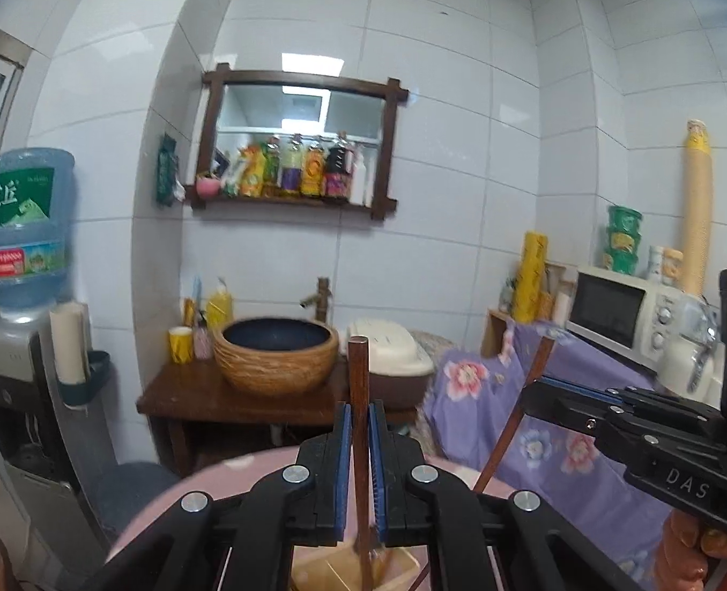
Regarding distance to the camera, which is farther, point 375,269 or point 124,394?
point 375,269

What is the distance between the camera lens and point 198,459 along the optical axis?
84.1 centimetres

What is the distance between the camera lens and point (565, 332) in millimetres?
997

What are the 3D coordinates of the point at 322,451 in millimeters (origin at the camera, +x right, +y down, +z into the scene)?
(-12, 45, 87)

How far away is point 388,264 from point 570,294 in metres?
0.708

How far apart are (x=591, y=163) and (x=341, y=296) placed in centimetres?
115.0

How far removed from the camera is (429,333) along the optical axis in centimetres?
135.5

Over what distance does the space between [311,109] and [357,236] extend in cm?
52.8

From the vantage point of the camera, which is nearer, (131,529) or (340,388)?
(131,529)

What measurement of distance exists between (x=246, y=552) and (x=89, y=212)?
96.1cm

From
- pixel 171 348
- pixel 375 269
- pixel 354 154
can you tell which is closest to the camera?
pixel 171 348

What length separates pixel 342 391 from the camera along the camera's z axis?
93.4 cm

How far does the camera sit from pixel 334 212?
46.39 inches

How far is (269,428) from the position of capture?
106.5 centimetres

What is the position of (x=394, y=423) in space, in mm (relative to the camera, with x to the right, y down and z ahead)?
(86, 350, 850)

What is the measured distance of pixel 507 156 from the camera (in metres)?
1.272

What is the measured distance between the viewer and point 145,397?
2.368ft

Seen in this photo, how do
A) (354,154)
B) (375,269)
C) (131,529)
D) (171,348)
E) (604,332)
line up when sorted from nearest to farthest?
(131,529) → (604,332) → (171,348) → (354,154) → (375,269)

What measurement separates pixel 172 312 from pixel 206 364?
23.4cm

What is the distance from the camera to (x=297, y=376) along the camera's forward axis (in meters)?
0.825

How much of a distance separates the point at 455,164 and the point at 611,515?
133.0 centimetres

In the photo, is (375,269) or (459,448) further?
(375,269)

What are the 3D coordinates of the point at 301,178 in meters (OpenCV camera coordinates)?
(-0.207, -0.400, 1.053)
